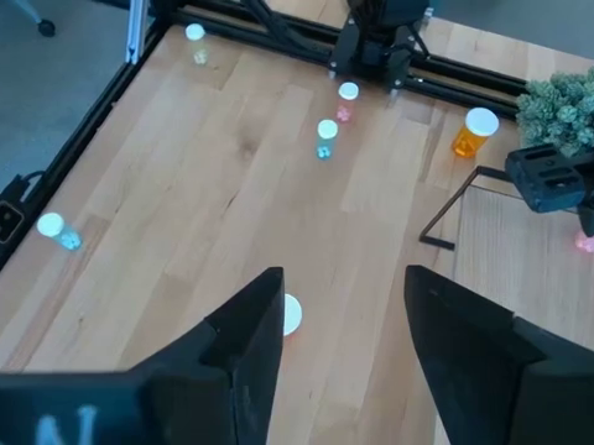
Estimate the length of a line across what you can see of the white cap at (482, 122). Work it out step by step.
Real span ≈ 4.4 cm
Edges: (465, 122), (498, 122)
Apparent span = 498 − 465 = 33 px
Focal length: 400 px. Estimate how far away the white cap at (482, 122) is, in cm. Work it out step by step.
Depth = focal length × real span ÷ apparent span = 400 × 4.4 ÷ 33 = 53.3 cm
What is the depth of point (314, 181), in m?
0.576
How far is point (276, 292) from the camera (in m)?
0.090
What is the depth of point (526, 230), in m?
0.395
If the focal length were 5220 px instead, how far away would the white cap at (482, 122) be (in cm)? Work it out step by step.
Depth = focal length × real span ÷ apparent span = 5220 × 4.4 ÷ 33 = 696.0 cm
